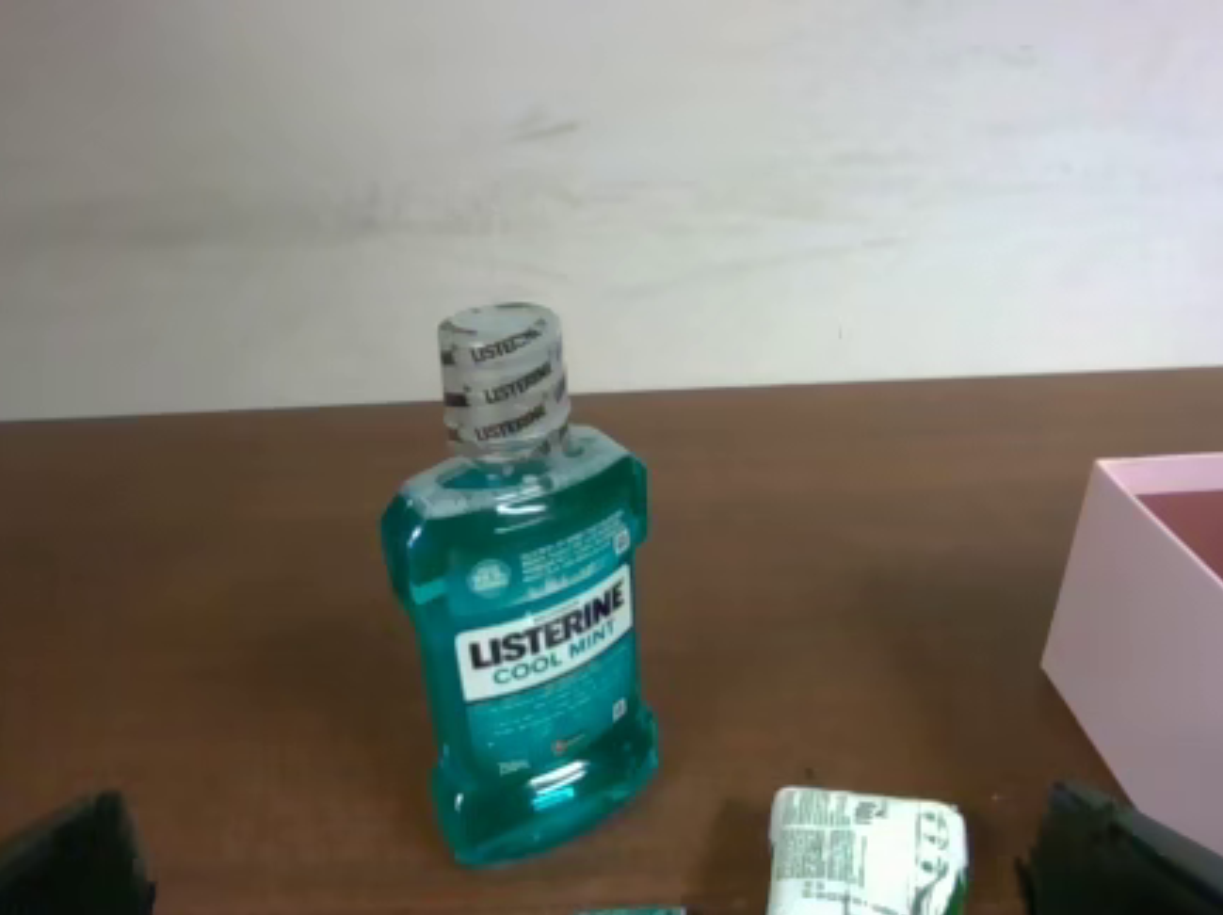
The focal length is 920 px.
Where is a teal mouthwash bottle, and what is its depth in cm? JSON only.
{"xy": [518, 521], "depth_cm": 23.8}
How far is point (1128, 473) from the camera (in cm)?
31.6
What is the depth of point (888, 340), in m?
0.605
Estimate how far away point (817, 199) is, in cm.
56.0
